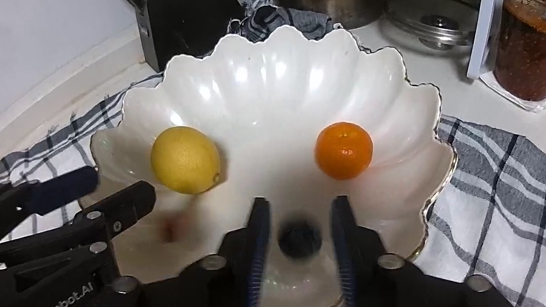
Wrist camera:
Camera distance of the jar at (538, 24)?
22.5 cm
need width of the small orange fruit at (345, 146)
4.6 cm
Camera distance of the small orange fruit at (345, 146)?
22.2 cm
